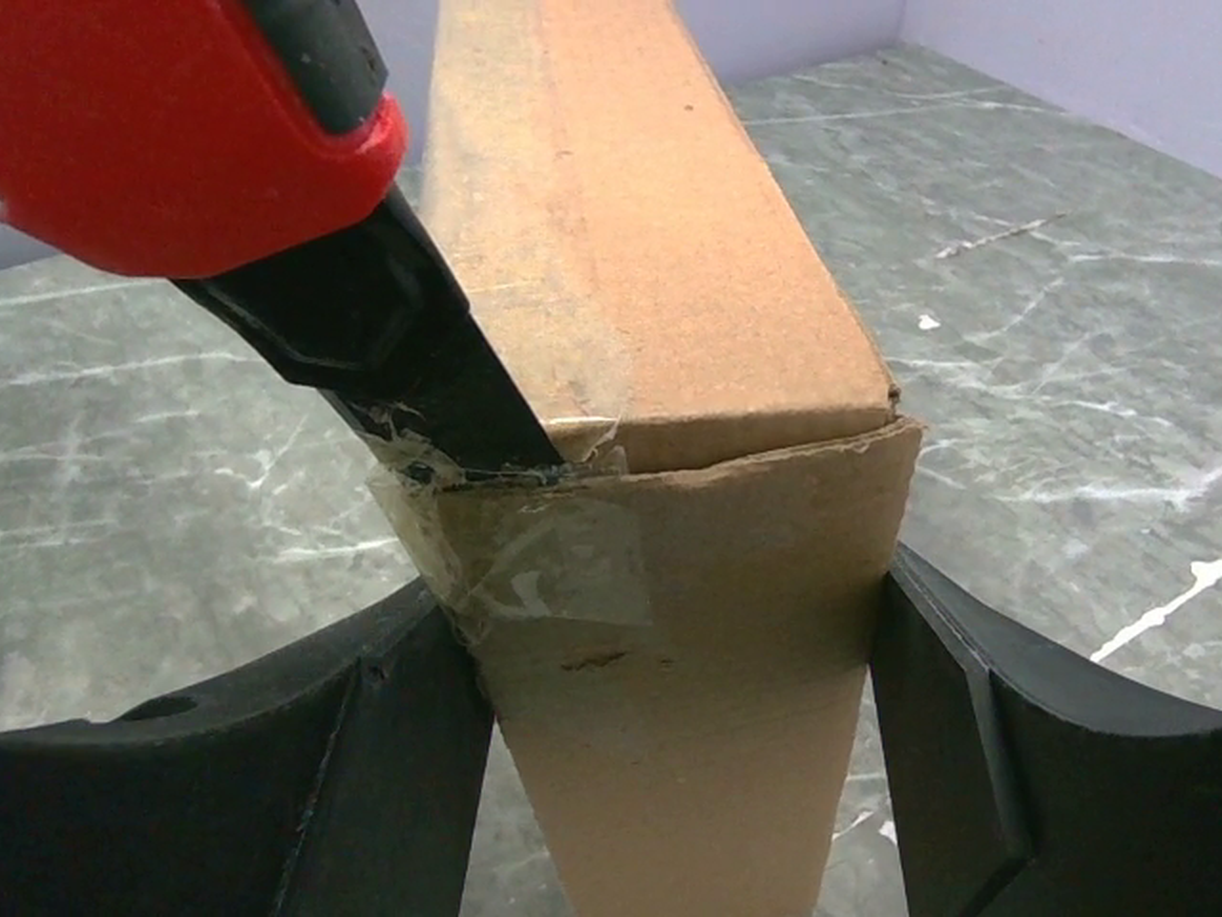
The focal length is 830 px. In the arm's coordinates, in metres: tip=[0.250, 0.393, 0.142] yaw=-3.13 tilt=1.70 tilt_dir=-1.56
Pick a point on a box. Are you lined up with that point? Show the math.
Box: at (655, 583)
Where the gripper would land if it went straight down: (697, 558)
Offset right in the picture ≈ -0.002 m
Offset up in the picture ≈ -0.031 m
Picture right, in the arm's axes = (cos(yaw), sin(yaw)) = (cos(-3.13), sin(-3.13)) = (-1.000, -0.012)
Picture up, in the arm's axes = (-sin(yaw), cos(yaw)) = (0.012, -1.000)
Move = offset right × picture right + offset up × picture up = -0.002 × (-1.000, -0.012) + (-0.031) × (0.012, -1.000) = (0.002, 0.031) m
Goal = tip + move = (0.250, 0.393) + (0.002, 0.031) = (0.252, 0.424) m
Distance to move = √(0.002² + 0.031²) = 0.031 m
Lined up (within 0.02 m)? 0.031 ≥ 0.02, so no
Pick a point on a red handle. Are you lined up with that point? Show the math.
Red handle: at (121, 109)
Where the gripper would land if it went straight down: (697, 558)
Offset right in the picture ≈ -0.034 m
Offset up in the picture ≈ -0.040 m (as if seen from straight overhead; perspective puts the point's pixel above the landing spot)
Picture right, in the arm's axes = (cos(yaw), sin(yaw)) = (cos(-3.13), sin(-3.13)) = (-1.000, -0.012)
Picture up, in the arm's axes = (-sin(yaw), cos(yaw)) = (0.012, -1.000)
Move = offset right × picture right + offset up × picture up = -0.034 × (-1.000, -0.012) + (-0.040) × (0.012, -1.000) = (0.034, 0.040) m
Goal = tip + move = (0.250, 0.393) + (0.034, 0.040) = (0.284, 0.433) m
Distance to move = √(0.034² + 0.040²) = 0.052 m
Lined up (within 0.02 m)? 0.052 ≥ 0.02, so no
